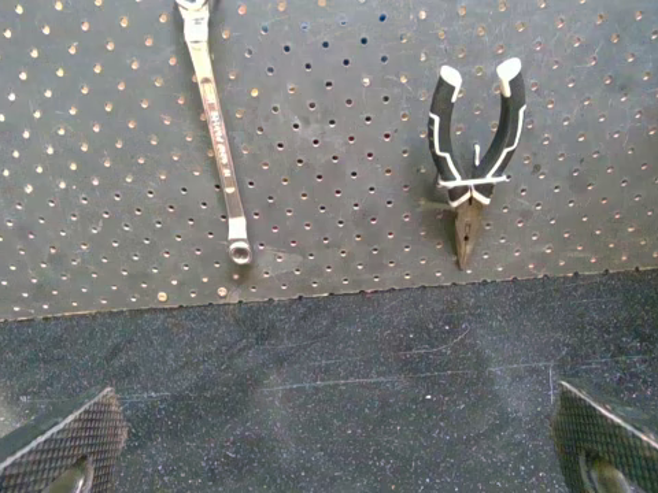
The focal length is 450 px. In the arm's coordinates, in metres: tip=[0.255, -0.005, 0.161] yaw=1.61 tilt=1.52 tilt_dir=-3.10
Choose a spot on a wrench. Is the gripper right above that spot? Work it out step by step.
Wrench: pixel (214, 125)
Where the gripper would land: below the image
Gap right in the image ~ -0.091 m
Gap up in the image ~ 0.241 m
Image right, in the arm's axes = (cos(yaw), sin(yaw)) = (cos(1.61), sin(1.61)) = (-0.039, 0.999)
Image up, in the arm's axes = (-sin(yaw), cos(yaw)) = (-0.999, -0.039)
Move = gap right * image right + gap up * image up = -0.091 * (-0.039, 0.999) + 0.241 * (-0.999, -0.039) = (-0.237, -0.100) m
New position = tip + move = (0.255, -0.005) + (-0.237, -0.100) = (0.018, -0.105) m
Distance to move = sqrt((-0.237)**2 + (-0.100)**2) = 0.257 m
Lined up (within 0.02 m)? 0.257 >= 0.02, so no
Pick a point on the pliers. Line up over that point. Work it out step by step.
Pliers: pixel (501, 145)
Where the gripper would land: below the image
Gap right in the image ~ 0.105 m
Gap up in the image ~ 0.237 m
Image right, in the arm's axes = (cos(yaw), sin(yaw)) = (cos(1.61), sin(1.61)) = (-0.039, 0.999)
Image up, in the arm's axes = (-sin(yaw), cos(yaw)) = (-0.999, -0.039)
Move = gap right * image right + gap up * image up = 0.105 * (-0.039, 0.999) + 0.237 * (-0.999, -0.039) = (-0.241, 0.096) m
New position = tip + move = (0.255, -0.005) + (-0.241, 0.096) = (0.014, 0.091) m
Distance to move = sqrt((-0.241)**2 + 0.096**2) = 0.259 m
Lined up before moving (within 0.02 m)? 0.259 >= 0.02, so no
